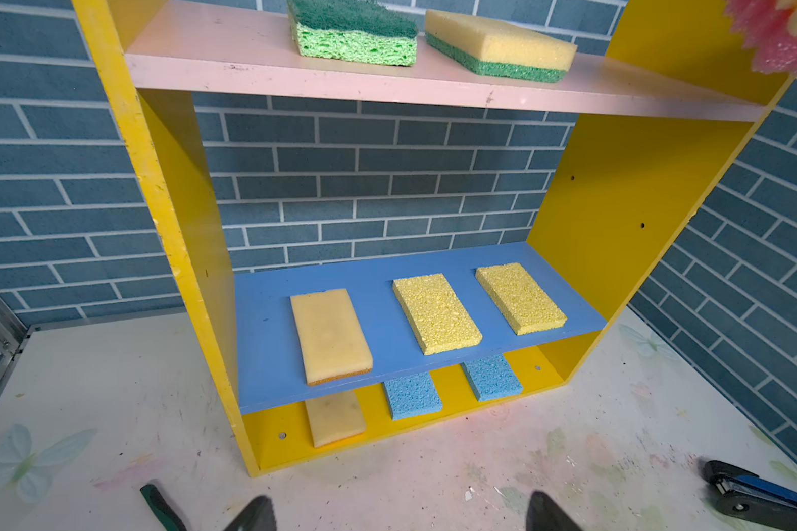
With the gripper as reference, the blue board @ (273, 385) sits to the left.
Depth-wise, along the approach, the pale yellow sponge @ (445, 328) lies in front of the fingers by 30.2 cm.
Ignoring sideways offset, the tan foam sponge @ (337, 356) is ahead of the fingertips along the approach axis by 24.3 cm.
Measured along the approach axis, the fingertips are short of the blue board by 22.4 cm.
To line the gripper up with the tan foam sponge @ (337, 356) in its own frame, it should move 5.9 cm to the left and 11.4 cm down.
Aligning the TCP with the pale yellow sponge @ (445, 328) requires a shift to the right.
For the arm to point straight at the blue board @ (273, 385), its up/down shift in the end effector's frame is 13.5 cm down.
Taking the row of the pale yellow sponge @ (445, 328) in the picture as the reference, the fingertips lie below it.
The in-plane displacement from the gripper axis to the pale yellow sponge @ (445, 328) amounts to 6.4 cm to the right and 11.7 cm down.
